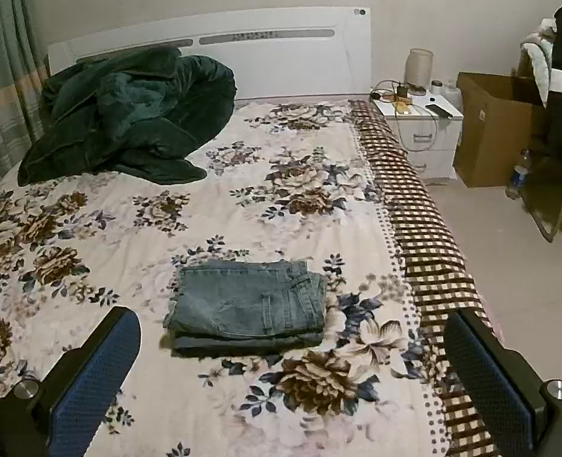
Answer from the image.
If you stretched a string from the pants at pixel column 249, row 301 straight to the nightstand at pixel column 425, row 128, how long would it be in meters? A rough figure will do.
Answer: 1.45
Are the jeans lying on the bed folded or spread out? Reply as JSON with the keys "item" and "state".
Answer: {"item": "jeans", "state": "folded"}
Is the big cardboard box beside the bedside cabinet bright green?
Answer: No, the cardboard box is brown.
How much larger is the depth of the nightstand at pixel column 425, row 128 than that of point column 466, row 426 in meters? A rough figure will do.
Answer: 1.19
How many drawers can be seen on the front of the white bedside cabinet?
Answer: The white bedside cabinet has two visible drawers.
What's the distance from my viewpoint to the pants at pixel column 249, row 301 in meters? A rough figure will do.
Answer: 0.82
Could you estimate how far point column 146, row 400 is from the camera in meters? A rough figure will do.
Answer: 0.69
